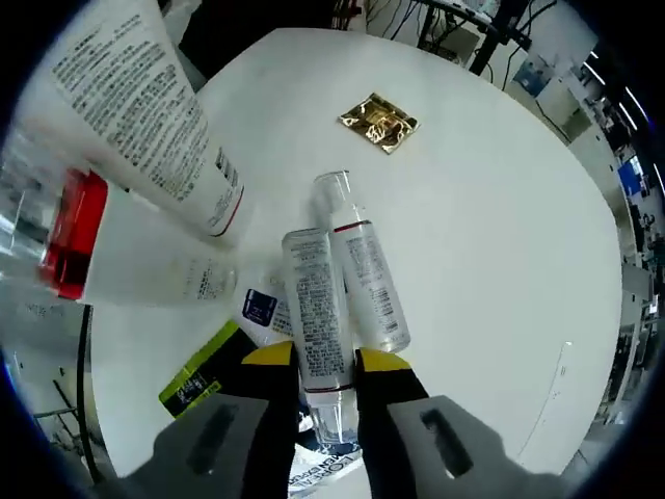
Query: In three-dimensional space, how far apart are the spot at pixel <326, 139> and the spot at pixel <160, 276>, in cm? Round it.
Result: 17 cm.
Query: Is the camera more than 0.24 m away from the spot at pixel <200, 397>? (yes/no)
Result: No.
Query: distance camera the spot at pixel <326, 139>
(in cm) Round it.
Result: 18 cm.
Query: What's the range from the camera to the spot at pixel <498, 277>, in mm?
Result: 156 mm.
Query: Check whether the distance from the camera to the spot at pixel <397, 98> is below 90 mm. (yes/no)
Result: No.
